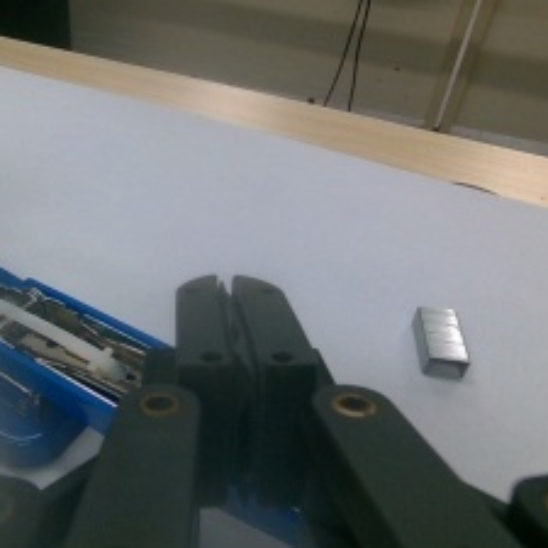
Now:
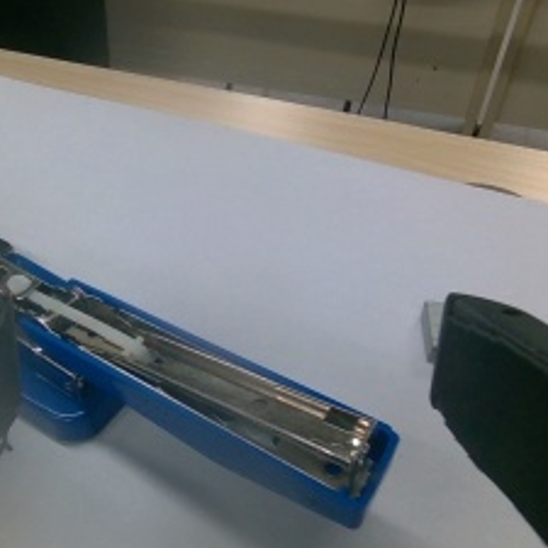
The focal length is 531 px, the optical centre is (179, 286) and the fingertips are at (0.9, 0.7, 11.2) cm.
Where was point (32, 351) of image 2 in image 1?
out of view
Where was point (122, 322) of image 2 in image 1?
[87, 330]
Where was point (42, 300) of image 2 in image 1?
out of view
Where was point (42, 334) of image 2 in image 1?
out of view
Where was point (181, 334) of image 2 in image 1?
[154, 345]
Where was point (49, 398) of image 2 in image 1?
[1, 418]
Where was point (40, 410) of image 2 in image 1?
out of view
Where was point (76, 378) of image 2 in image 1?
[33, 395]
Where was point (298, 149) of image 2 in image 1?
[275, 141]
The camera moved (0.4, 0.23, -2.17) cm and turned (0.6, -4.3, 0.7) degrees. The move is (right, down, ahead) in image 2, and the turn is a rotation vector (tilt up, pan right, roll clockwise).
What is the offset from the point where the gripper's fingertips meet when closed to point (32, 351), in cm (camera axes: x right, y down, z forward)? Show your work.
Same point in image 1: out of view, so can't triangulate
Depth ≈ 17.5 cm
Right of the camera = (x - centre x) · depth / focal length = (32 - 179) · 17.5 / 531 = -4.8 cm
Down from the camera = (y - centre y) · depth / focal length = (351 - 286) · 17.5 / 531 = 2.1 cm
From the fingertips = (right, down, depth) - fingertips = (-4.8, 2.1, 17.5) - (0.9, 0.7, 11.2) = (-5.7, 1.4, 6.3) cm
Between the fingers? no
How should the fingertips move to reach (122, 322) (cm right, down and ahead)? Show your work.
Same point in image 1: (87, 330)
Lens distortion: small
Without the rotation = (87, 330) rotated by (-0.6, 4.3, -0.7) degrees = (128, 336)
Shift in y = 336 - 322 = 14 px
Pixels from centre = 336 - 286 = 50 px
Depth = (focal length · move down - pixels from centre · move ahead) / shift = (531 · 0.23 - 50 · (-2.17)) / 14 = (122.13 - (-108.5)) / 14 = 230.63 / 14 = 16.5 cm
Right of the camera = (x - centre x) · depth / focal length = (122 - 179) · 16.5 / 531 = -1.8 cm
Down from the camera = (y - centre y) · depth / focal length = (322 - 286) · 16.5 / 531 = 1.1 cm
From the fingertips = (right, down, depth) - fingertips = (-1.8, 1.1, 16.5) - (0.9, 0.7, 11.2) = (-2.7, 0.4, 5.3) cm
Between the fingers? no
